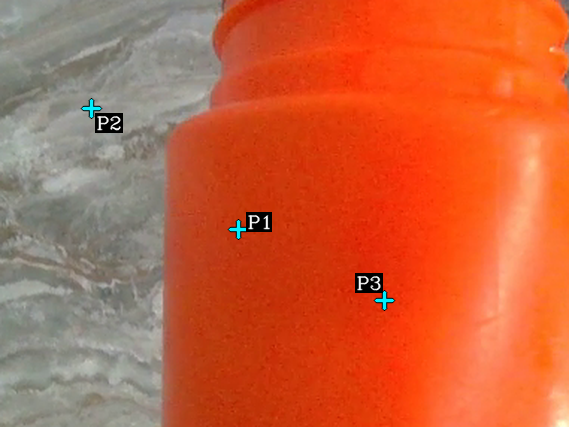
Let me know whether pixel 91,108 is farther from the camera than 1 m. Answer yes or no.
No
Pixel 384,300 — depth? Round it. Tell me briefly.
0.05 m, roughly.
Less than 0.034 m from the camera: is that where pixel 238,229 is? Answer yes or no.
No
